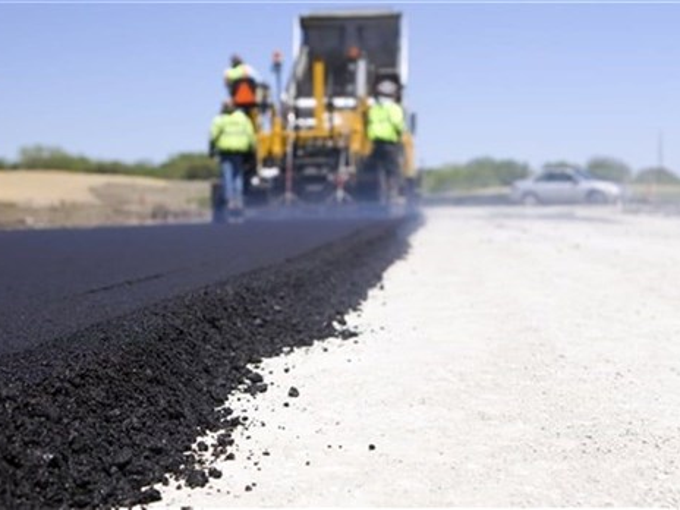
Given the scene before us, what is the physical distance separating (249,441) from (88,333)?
49.7 inches

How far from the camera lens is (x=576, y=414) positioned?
5615mm

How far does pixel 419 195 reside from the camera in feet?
99.2

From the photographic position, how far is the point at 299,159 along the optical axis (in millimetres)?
22896

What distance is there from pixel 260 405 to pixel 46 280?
4.17 meters

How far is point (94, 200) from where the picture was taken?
34.2m

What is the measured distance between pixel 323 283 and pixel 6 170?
33.8 metres

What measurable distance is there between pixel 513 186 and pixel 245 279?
121ft

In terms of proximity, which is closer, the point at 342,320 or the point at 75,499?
the point at 75,499

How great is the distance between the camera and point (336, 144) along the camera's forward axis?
22753mm

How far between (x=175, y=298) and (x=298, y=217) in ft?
51.0

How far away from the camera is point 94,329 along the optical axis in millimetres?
5982

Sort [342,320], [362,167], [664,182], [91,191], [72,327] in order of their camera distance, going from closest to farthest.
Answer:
[72,327] < [342,320] < [362,167] < [91,191] < [664,182]

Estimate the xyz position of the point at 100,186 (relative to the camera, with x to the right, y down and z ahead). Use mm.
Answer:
(-7416, -2110, 36838)

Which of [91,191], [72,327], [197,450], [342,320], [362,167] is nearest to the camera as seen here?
[197,450]

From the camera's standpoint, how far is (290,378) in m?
6.33

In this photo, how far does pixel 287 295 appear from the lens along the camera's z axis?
29.3 ft

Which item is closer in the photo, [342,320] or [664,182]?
[342,320]

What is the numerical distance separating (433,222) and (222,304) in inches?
811

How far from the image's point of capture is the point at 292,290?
9.21m

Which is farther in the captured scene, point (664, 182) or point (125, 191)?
point (664, 182)

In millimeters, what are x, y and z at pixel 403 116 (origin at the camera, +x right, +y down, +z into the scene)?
(1276, -2774, 23949)

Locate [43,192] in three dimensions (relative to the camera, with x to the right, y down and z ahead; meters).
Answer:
(-8.33, -1.75, 33.38)
